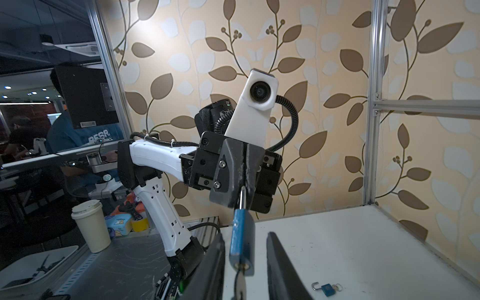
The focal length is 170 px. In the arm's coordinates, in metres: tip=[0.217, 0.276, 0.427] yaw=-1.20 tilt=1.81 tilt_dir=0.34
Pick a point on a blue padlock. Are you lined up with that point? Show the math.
Blue padlock: pixel (241, 239)
Spot straight below the gripper: (244, 241)
Offset right in the image ≈ -0.001 m
Offset up in the image ≈ -0.005 m
Image right, in the arm's axes = (cos(yaw), sin(yaw)) = (cos(-1.20), sin(-1.20)) = (0.362, -0.932)
Image up, in the arm's axes = (-sin(yaw), cos(yaw)) = (0.932, 0.362)
Move = offset right × image right + offset up × image up = -0.001 × (0.362, -0.932) + (-0.005) × (0.932, 0.362) = (-0.005, -0.001) m
Goal = tip + move = (0.217, 0.276) + (-0.005, -0.001) = (0.212, 0.275) m
Length of the move = √((-0.005)² + (-0.001)²) = 0.005 m
Lined up (within 0.02 m)? 0.005 < 0.02, so yes
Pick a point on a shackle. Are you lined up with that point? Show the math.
Shackle: pixel (242, 197)
Spot straight below the gripper: (244, 241)
Offset right in the image ≈ 0.000 m
Offset up in the image ≈ 0.022 m
Image right, in the arm's axes = (cos(yaw), sin(yaw)) = (cos(-1.20), sin(-1.20)) = (0.362, -0.932)
Image up, in the arm's axes = (-sin(yaw), cos(yaw)) = (0.932, 0.362)
Move = offset right × image right + offset up × image up = 0.000 × (0.362, -0.932) + 0.022 × (0.932, 0.362) = (0.021, 0.008) m
Goal = tip + move = (0.217, 0.276) + (0.021, 0.008) = (0.238, 0.284) m
Length of the move = √(0.021² + 0.008²) = 0.022 m
Lined up (within 0.02 m)? 0.022 ≥ 0.02, so no
